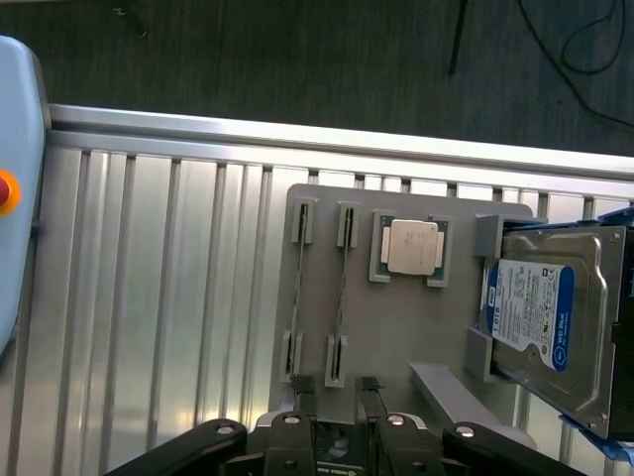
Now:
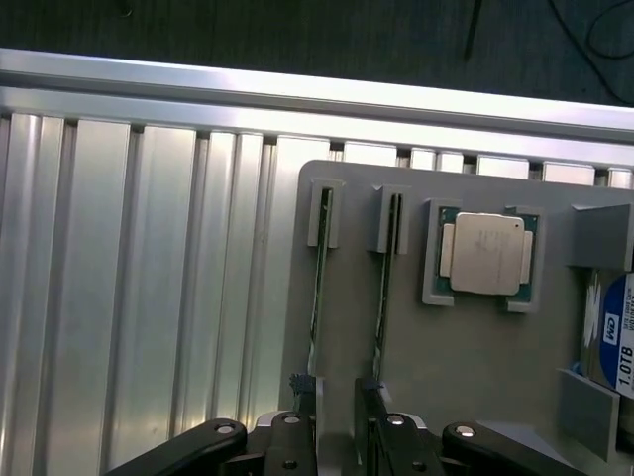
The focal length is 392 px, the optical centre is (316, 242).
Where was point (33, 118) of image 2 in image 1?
[105, 155]
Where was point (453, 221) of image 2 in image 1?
[389, 225]
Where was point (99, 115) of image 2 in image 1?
[151, 152]
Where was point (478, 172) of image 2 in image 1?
[411, 191]
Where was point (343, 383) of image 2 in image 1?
[316, 335]
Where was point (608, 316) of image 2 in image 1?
[491, 288]
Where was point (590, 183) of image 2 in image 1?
[489, 199]
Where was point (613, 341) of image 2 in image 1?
[492, 304]
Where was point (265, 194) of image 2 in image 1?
[264, 207]
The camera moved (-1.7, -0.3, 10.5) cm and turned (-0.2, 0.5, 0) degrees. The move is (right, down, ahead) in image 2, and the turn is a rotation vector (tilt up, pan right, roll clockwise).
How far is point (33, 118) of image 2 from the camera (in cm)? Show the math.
Same point in image 1: (105, 155)
Lens distortion: small
With the camera's turn undone = (105, 155) rotated by (0.2, -0.5, 0) degrees = (100, 153)
Disparity in x = 100 - 33 = 67 px
Pixels from centre = 100 - 316 = -216 px
Depth = (focal length * move right - pixels from centre * move ahead) / disparity = (392 * (-1.7) - (-216) * 10.5) / 67 = (-666.4 - (-2268)) / 67 = 1601.6 / 67 = 23.9 cm
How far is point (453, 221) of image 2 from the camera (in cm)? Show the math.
Same point in image 1: (389, 225)
Lens distortion: small
With the camera's turn undone = (389, 225) rotated by (0.2, -0.5, 0) degrees = (385, 224)
Disparity in x = 385 - 453 = -68 px
Pixels from centre = 385 - 316 = 69 px
Depth = (focal length * move right - pixels from centre * move ahead) / disparity = (392 * (-1.7) - 69 * 10.5) / (-68) = (-666.4 - 724.5) / (-68) = -1390.9 / (-68) = 20.5 cm
